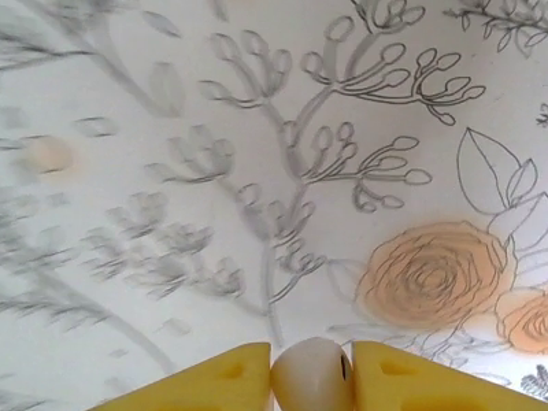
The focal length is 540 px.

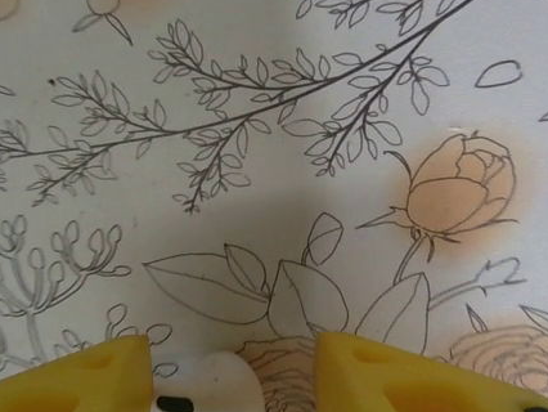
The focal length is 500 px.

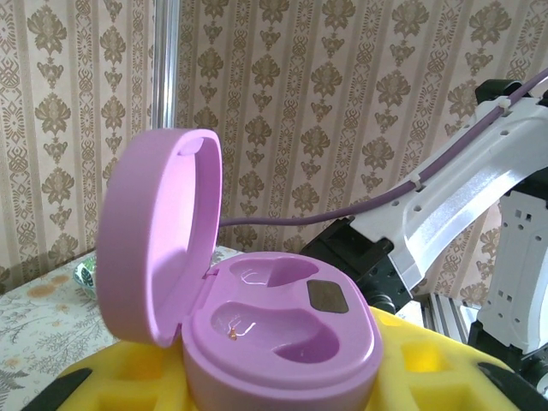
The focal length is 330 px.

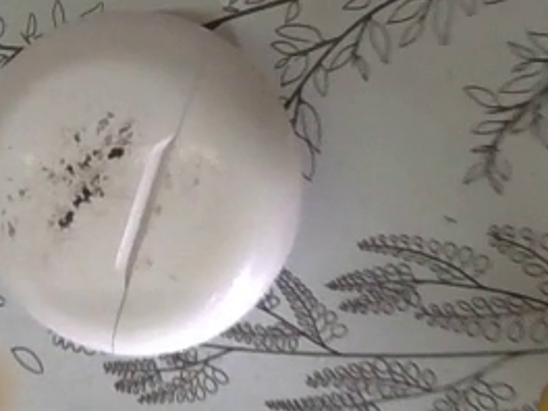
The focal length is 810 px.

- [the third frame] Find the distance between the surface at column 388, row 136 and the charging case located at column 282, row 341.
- 70.3 centimeters
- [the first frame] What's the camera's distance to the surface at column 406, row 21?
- 9.6 centimeters
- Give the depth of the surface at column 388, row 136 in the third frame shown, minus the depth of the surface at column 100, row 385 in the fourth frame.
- 57.5 centimeters
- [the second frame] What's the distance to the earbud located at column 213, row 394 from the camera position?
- 10.5 centimeters
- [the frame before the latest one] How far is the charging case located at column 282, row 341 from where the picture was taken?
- 7.4 centimeters
